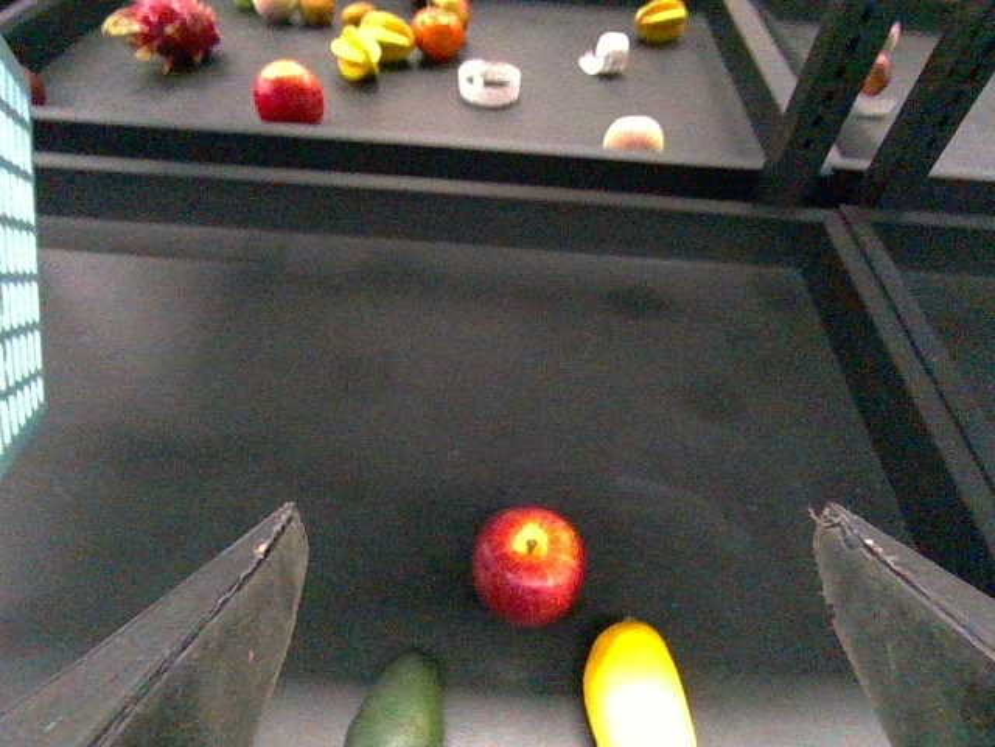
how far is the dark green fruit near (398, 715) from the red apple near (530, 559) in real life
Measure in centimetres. 12.4 centimetres.
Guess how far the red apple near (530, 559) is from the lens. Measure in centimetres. 41.7 centimetres.
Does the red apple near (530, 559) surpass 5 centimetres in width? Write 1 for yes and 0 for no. 1
